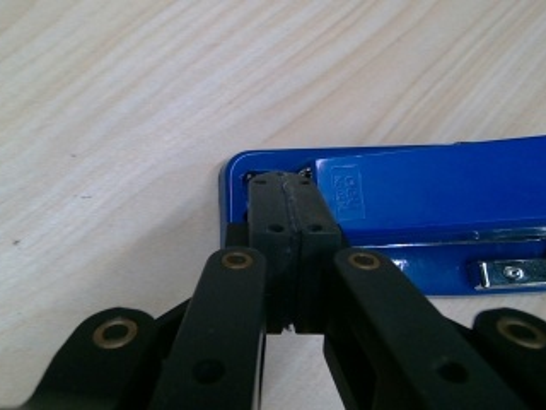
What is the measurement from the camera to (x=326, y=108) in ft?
0.50

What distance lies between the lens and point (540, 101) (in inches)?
6.93

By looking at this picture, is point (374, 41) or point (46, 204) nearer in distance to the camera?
point (46, 204)

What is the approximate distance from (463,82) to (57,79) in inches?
6.64

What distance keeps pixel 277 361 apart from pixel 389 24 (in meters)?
0.15

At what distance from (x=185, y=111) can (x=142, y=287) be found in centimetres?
6.6

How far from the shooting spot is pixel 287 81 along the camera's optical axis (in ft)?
0.49

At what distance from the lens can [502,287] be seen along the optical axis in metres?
0.13

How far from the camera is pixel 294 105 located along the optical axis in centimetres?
14.9

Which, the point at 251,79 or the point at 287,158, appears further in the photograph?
the point at 251,79

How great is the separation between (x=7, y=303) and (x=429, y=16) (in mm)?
206

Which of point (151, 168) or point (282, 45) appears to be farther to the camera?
point (282, 45)

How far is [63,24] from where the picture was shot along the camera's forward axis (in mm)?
137

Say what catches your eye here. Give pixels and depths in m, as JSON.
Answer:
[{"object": "blue stapler", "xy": [441, 200], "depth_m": 0.111}]

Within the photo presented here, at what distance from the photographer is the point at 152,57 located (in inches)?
5.56

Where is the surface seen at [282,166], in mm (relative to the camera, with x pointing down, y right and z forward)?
(-13, 3, 124)

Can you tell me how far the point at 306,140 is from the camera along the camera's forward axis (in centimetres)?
14.6

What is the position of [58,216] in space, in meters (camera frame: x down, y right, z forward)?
(0.004, -0.071, 0.119)
